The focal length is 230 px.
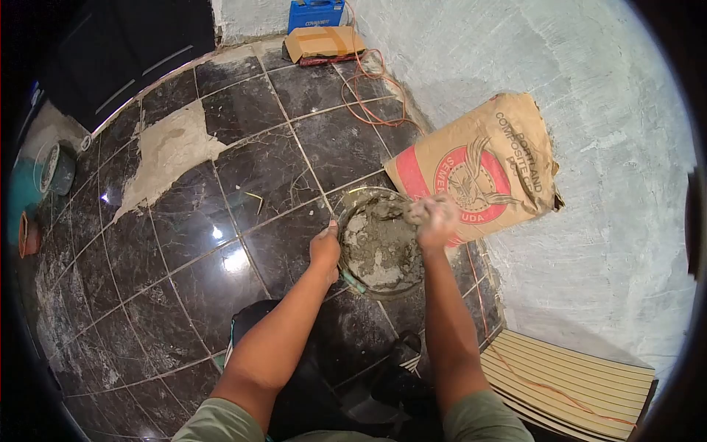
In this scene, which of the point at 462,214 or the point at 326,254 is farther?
the point at 462,214

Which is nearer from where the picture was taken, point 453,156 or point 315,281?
point 315,281

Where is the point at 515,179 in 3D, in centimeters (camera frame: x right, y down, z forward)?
(40.4, -11.1, 46.3)

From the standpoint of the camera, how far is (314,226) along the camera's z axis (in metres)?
0.73

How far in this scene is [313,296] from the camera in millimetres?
386

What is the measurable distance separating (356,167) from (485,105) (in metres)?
0.49

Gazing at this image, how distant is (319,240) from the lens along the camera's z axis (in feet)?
1.53

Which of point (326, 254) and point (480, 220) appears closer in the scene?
point (326, 254)

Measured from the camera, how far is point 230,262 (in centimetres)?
63.6

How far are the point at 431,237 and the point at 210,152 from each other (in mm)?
759

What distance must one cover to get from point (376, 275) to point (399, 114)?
699 mm

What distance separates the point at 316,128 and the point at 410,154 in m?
0.35

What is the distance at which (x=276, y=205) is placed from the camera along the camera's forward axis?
702 mm

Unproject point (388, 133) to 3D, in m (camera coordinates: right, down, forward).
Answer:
(0.134, -0.363, 0.860)

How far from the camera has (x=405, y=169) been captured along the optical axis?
0.71 meters

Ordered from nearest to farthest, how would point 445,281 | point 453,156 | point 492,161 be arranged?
point 445,281
point 492,161
point 453,156

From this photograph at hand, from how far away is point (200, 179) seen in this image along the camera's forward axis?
0.64m

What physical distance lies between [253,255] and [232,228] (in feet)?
0.37

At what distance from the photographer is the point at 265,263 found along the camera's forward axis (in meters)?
0.67

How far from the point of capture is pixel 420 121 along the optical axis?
2.954ft

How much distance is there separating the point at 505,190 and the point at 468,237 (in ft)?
0.74

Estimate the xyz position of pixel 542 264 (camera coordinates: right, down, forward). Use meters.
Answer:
(0.711, 0.155, 0.635)

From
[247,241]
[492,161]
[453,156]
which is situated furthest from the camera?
[247,241]
